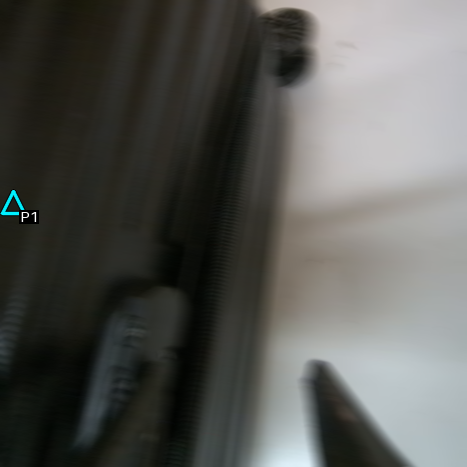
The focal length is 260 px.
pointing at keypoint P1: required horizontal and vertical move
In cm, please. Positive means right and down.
-5.9, -6.2

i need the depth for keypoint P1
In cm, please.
7.2

